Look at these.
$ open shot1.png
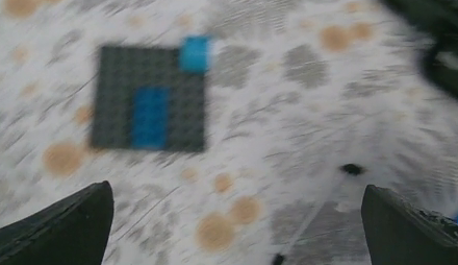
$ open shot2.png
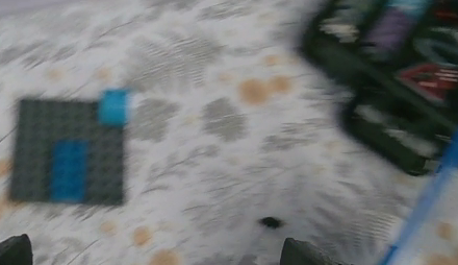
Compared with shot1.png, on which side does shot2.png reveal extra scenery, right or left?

right

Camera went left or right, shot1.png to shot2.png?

right

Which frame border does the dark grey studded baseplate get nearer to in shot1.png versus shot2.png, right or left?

right

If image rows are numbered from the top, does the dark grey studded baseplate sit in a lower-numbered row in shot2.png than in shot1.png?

no

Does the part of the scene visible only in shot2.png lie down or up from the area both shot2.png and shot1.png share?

up

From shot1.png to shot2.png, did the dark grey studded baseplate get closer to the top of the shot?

no

